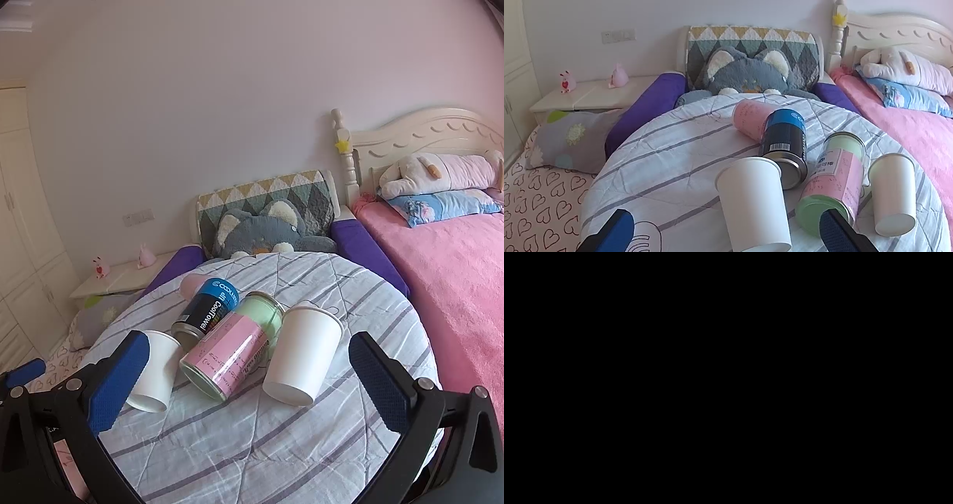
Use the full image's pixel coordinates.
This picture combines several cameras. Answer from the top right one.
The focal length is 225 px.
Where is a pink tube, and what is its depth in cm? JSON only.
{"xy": [748, 121], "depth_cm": 33.5}
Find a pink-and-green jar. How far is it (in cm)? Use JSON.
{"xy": [834, 183], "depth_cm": 19.8}
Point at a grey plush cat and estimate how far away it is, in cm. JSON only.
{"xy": [748, 74], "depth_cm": 90.3}
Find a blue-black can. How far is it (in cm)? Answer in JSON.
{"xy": [784, 143], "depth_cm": 25.6}
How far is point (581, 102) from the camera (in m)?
1.078
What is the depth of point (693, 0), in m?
1.013
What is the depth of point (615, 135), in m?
0.632
